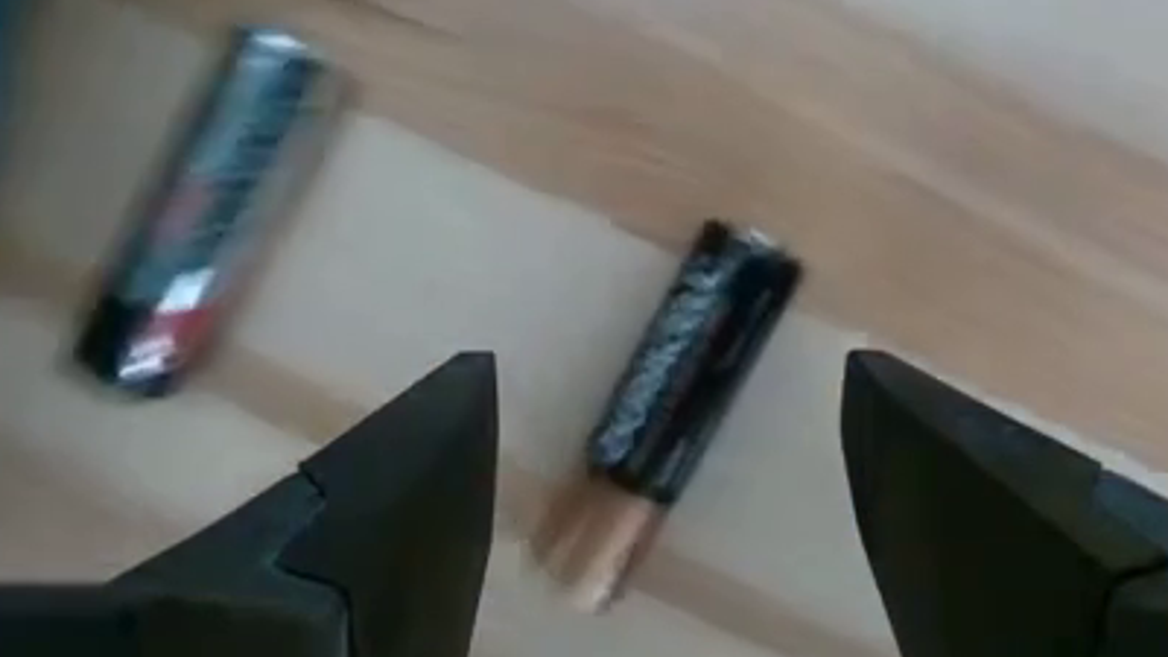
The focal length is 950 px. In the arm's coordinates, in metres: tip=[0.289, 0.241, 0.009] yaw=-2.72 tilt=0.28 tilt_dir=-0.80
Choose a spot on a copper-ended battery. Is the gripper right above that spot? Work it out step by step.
Copper-ended battery: at (673, 404)
Spot straight below the gripper: (670, 384)
Gap right in the image: about 0.001 m
Gap up in the image: about -0.003 m
Image right, in the arm's axes = (cos(yaw), sin(yaw)) = (cos(-2.72), sin(-2.72)) = (-0.912, -0.409)
Image up, in the arm's axes = (-sin(yaw), cos(yaw)) = (0.409, -0.912)
Move = gap right * image right + gap up * image up = 0.001 * (-0.912, -0.409) + (-0.003) * (0.409, -0.912) = (-0.002, 0.002) m
New position = tip + move = (0.289, 0.241) + (-0.002, 0.002) = (0.287, 0.243) m
Length of the move = sqrt((-0.002)^2 + 0.002^2) = 0.003 m
Lined up (within 0.02 m)? 0.003 < 0.02, so yes
